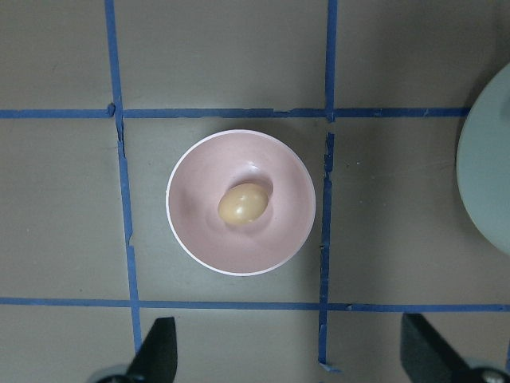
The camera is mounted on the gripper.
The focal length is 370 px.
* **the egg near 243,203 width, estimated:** 6 centimeters
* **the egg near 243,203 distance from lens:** 40 centimeters
